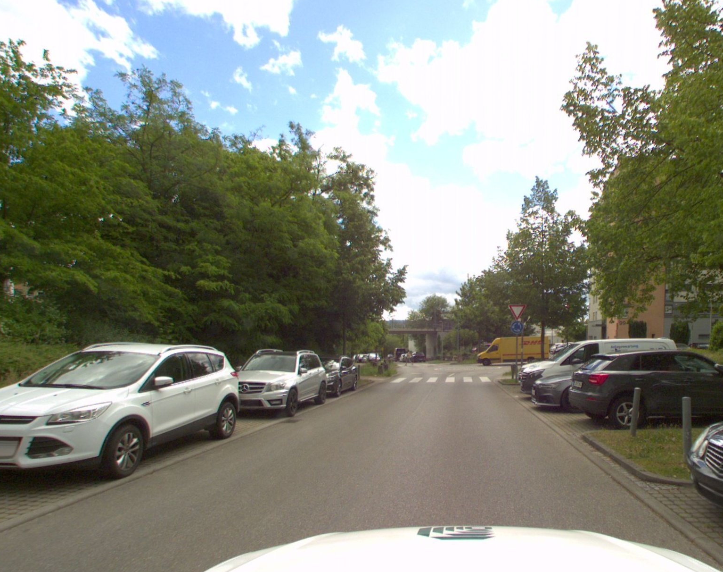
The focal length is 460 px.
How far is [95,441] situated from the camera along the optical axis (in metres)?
5.85

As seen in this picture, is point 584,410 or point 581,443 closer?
point 581,443

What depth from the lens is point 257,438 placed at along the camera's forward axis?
357 inches

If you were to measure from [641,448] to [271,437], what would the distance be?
659cm

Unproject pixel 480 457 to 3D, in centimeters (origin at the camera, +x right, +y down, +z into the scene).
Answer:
(176, 250, 636)

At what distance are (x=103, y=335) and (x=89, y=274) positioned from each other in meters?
1.69

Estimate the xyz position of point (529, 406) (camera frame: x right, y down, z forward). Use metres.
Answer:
(4.61, 3.23, 11.69)

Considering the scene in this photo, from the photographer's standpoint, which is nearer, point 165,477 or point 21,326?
point 165,477

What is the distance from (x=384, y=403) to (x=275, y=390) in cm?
410

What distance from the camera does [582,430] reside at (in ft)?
25.4

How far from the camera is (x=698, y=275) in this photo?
19728mm

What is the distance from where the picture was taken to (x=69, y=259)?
1433 cm

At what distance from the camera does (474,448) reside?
6.90 metres

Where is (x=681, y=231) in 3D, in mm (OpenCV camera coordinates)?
(4743, -849, 6203)

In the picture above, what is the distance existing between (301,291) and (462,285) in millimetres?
56959

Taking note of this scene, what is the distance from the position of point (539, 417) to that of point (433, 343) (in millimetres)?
69496

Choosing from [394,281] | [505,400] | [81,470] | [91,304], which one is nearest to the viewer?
[81,470]

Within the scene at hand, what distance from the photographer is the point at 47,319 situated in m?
13.3

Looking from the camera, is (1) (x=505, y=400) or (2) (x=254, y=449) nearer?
(2) (x=254, y=449)

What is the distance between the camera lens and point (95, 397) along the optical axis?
6.27 meters

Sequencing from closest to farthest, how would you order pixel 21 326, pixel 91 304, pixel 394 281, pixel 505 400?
pixel 21 326 < pixel 505 400 < pixel 91 304 < pixel 394 281

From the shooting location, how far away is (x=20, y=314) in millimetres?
12466

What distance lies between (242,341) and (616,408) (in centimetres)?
1487
